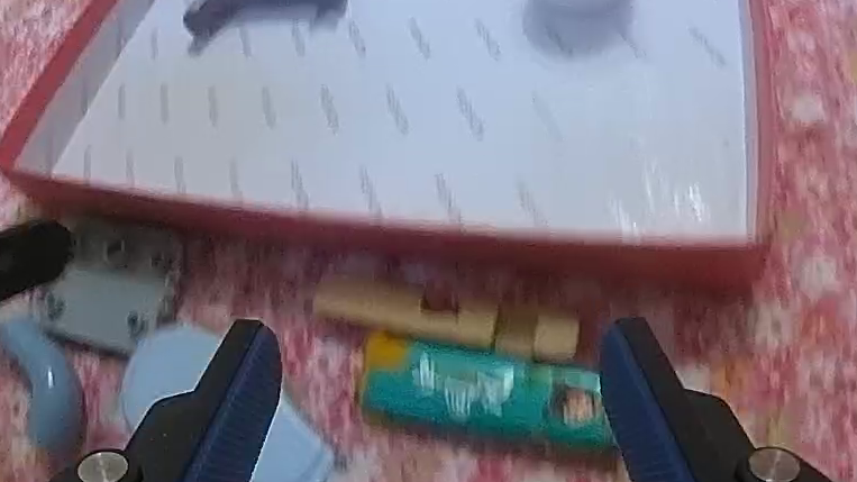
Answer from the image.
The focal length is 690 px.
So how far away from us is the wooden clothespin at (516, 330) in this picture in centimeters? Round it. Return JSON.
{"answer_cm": 18}

